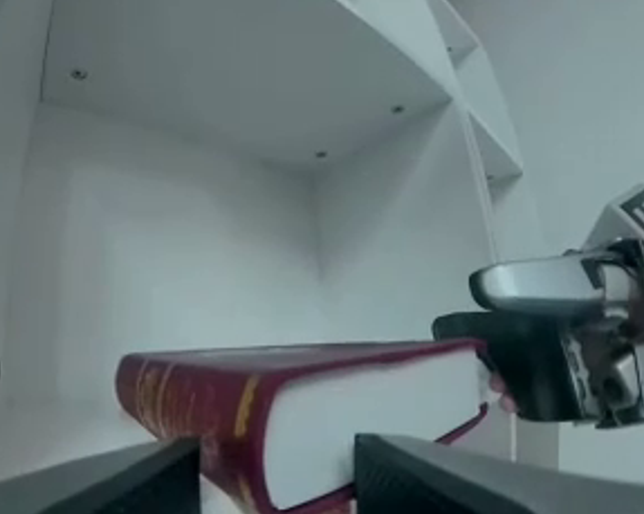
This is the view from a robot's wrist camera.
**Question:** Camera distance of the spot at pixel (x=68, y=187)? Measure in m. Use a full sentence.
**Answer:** The z-distance from the camera to the spot at pixel (x=68, y=187) is 0.270 meters.

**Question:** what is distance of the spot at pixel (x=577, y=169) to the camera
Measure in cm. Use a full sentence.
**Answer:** The z-distance from the camera to the spot at pixel (x=577, y=169) is 71.8 centimeters.

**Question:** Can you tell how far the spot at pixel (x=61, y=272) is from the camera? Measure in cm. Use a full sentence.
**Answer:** The z-distance from the camera to the spot at pixel (x=61, y=272) is 25.4 centimeters.

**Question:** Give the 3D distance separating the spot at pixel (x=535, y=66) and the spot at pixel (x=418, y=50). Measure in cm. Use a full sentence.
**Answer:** The Euclidean distance from the spot at pixel (x=535, y=66) to the spot at pixel (x=418, y=50) measures 65.9 centimeters.

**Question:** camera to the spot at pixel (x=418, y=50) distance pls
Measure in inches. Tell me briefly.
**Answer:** The depth of the spot at pixel (x=418, y=50) is 15.9 inches.

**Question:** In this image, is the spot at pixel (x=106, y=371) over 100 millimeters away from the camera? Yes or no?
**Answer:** Yes

